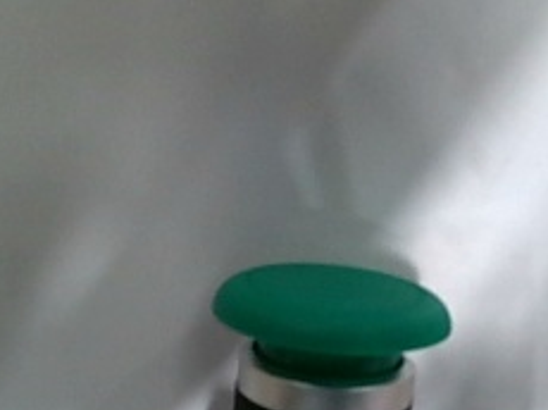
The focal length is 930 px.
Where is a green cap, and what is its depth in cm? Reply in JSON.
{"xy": [327, 322], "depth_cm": 15.8}
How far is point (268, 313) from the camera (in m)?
0.161
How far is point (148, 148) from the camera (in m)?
0.172
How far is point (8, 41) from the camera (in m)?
0.168
